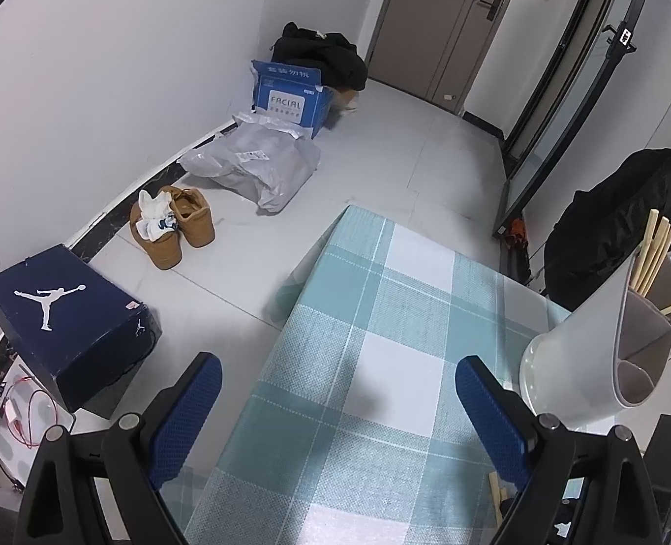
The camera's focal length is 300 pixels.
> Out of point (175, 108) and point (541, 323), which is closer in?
point (541, 323)
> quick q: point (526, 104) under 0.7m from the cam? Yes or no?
no
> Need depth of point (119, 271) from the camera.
about 0.646m
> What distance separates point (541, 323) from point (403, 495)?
about 0.253m
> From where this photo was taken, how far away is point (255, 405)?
about 0.188m
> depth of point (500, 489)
about 0.173m
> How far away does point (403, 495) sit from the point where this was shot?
about 0.169m
